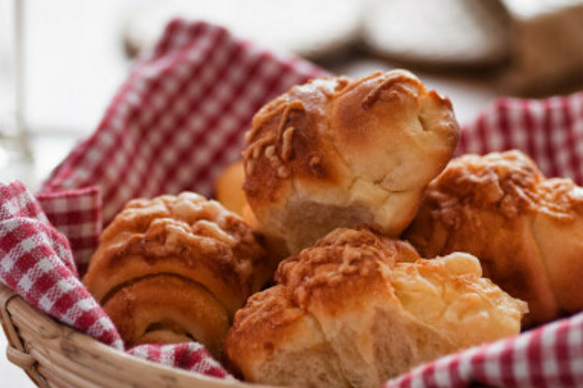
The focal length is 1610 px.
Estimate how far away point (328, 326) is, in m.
0.51
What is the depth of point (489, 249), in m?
0.57
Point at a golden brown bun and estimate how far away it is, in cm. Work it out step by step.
Location: (365, 313)
Endpoints: (228, 335), (521, 301)
Span in the image = sqrt((521 - 228)^2 + (335 - 301)^2) = 295 px
True span ≈ 9.5 cm
Distance = focal length * true span / span in the image = 1610 * 9.5 / 295 = 51.8 cm
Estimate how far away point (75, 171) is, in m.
0.68
